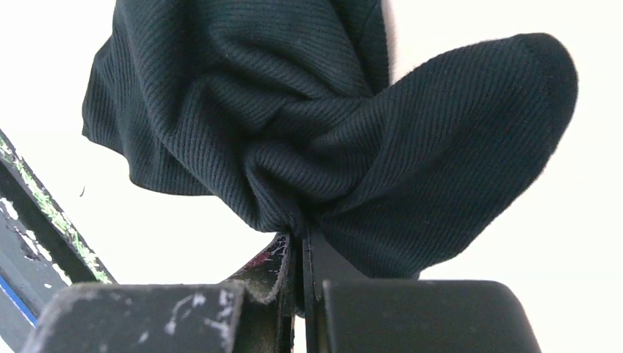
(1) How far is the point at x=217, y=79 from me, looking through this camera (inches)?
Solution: 5.1
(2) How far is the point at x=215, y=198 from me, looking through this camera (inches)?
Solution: 7.0
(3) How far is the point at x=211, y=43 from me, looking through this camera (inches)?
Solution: 5.2
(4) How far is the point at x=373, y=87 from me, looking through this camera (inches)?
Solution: 5.2
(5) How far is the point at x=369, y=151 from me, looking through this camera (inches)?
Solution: 4.8
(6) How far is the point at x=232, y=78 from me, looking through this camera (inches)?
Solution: 5.2
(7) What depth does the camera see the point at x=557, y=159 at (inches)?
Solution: 5.0
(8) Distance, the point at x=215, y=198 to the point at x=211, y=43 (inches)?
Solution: 3.3
